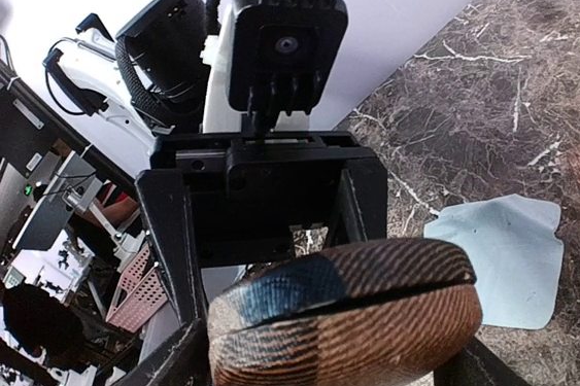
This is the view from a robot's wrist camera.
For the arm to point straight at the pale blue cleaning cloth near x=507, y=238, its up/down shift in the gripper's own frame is 8.7cm down.
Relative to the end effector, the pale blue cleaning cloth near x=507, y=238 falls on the right.
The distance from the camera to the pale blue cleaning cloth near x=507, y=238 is 26.8cm.
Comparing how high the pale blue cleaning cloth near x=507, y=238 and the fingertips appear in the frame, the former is higher.
